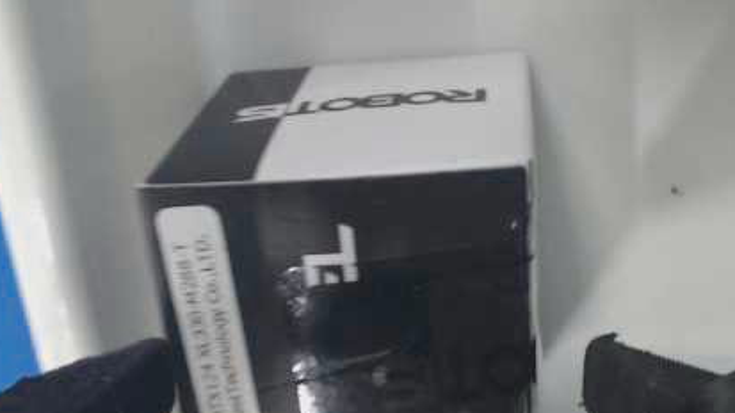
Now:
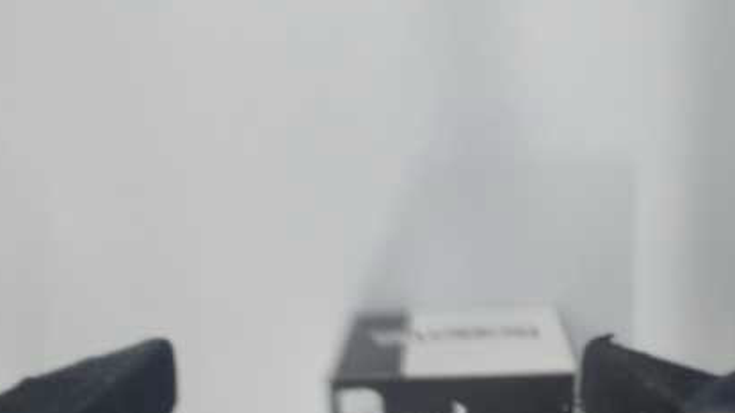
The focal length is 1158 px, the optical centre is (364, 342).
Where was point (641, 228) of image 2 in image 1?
out of view
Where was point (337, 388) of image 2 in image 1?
moved
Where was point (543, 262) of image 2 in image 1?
out of view
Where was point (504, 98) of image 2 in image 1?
out of view
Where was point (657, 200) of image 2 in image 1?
out of view
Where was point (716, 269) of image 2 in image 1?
out of view
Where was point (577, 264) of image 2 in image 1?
out of view
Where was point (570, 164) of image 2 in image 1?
out of view
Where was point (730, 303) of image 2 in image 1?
out of view
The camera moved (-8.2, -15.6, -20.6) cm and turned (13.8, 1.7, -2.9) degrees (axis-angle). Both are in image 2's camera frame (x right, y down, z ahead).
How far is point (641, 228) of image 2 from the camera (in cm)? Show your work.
Same point in image 1: out of view, so can't triangulate
Depth by eye ≈ 26.3 cm
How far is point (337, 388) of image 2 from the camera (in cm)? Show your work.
Same point in image 1: it moved, so can't triangulate
Depth by eye ≈ 22.5 cm
